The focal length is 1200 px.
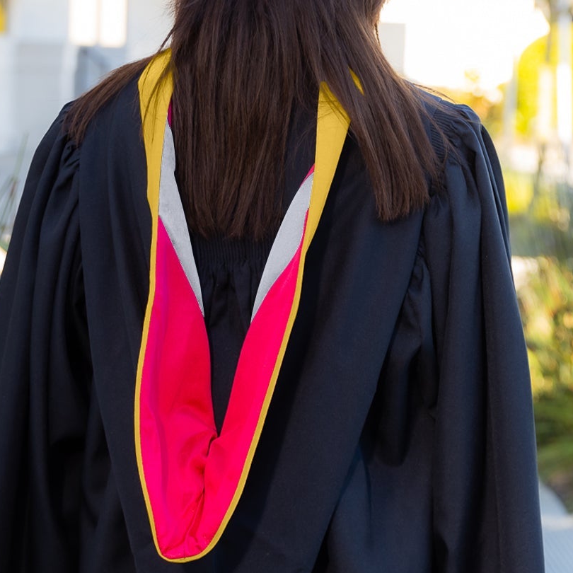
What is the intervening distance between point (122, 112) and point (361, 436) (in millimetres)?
517

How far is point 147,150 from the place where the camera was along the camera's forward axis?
1.48 metres

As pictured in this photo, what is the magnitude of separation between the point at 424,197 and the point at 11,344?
585 millimetres

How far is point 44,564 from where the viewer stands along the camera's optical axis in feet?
5.43

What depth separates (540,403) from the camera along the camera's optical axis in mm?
5238

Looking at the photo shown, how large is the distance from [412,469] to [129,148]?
548 mm

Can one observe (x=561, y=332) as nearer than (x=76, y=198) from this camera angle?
No

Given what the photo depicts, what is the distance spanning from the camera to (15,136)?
13213mm

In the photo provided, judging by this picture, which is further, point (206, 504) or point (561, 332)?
point (561, 332)

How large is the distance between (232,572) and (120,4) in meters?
16.2

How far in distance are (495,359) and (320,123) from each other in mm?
364

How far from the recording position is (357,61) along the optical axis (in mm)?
1451

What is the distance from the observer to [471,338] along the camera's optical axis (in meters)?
1.49

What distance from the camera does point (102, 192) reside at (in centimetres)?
155

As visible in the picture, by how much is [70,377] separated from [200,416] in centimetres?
23

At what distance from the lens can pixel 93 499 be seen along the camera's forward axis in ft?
5.38

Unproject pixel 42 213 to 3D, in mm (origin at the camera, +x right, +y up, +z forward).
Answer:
(-332, 99, 1625)

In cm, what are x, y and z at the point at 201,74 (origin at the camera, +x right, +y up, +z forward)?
(-10, 26, 147)

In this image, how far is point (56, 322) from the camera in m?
1.60

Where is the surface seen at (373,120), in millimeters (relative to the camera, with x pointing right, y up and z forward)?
(103, 196, 1424)
